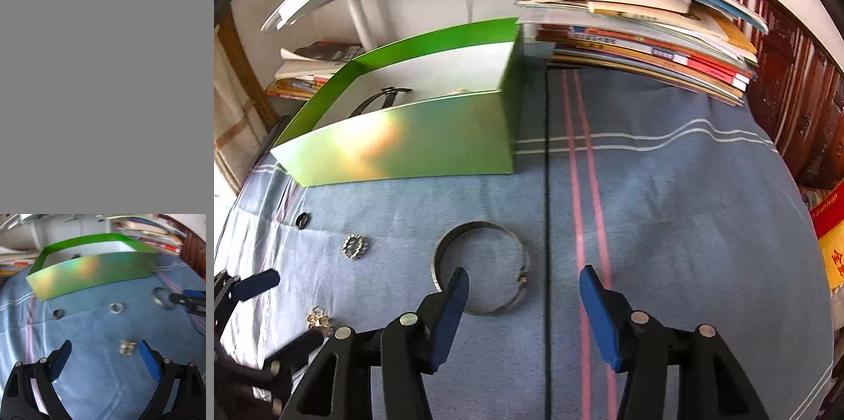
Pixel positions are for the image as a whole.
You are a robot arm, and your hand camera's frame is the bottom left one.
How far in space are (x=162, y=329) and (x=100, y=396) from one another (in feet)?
0.473

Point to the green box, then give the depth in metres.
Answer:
(89,274), 0.169 metres

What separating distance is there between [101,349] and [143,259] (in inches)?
7.51

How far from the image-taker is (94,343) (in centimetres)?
14.0

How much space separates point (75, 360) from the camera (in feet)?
0.416

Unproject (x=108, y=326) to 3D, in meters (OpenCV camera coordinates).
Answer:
(0.008, 0.014, 0.154)

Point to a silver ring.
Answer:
(117, 308)

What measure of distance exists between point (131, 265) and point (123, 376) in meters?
0.200

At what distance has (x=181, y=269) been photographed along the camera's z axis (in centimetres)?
25.4

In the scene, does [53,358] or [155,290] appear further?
[155,290]

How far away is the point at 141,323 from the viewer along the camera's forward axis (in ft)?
0.503

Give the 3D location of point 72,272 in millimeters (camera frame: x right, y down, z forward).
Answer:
(-54, -78, 154)

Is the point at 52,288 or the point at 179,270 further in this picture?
the point at 179,270

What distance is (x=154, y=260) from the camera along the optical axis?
0.172 metres

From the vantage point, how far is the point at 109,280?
0.642 feet

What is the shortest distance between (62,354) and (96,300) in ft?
0.398

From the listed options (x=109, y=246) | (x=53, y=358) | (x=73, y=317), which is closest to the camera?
(x=53, y=358)

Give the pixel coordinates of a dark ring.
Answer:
(58, 314)

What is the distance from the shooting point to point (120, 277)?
0.198 m

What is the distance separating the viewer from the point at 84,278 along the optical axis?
17.4 centimetres
